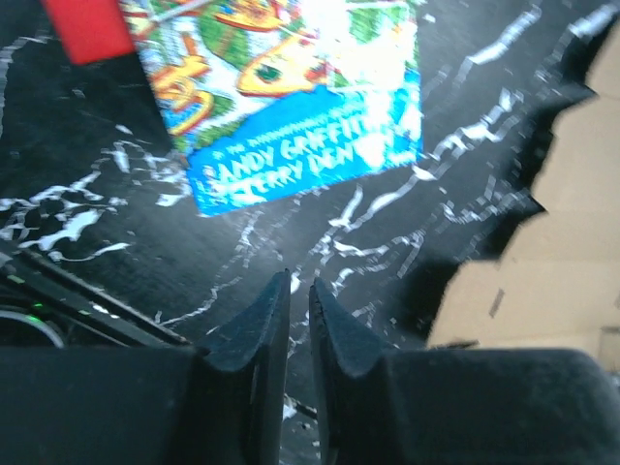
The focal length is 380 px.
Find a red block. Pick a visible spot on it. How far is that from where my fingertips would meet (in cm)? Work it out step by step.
Where the fingertips would meet: at (298, 283), depth ≈ 14.9 cm
Red block: at (88, 23), depth ≈ 16.1 cm
Forward = object depth - fingertip depth = 16.1 - 14.9 = 1.2 cm
Right of the fingertips ≈ -9.0 cm
Down from the fingertips ≈ -11.0 cm
Distance = sqrt(forward^2 + right^2 + down^2) = sqrt(1.2^2 + (-9.0)^2 + (-11.0)^2) = 14.3 cm
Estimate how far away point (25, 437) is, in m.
0.029
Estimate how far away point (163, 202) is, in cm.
22.2
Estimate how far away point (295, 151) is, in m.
0.202
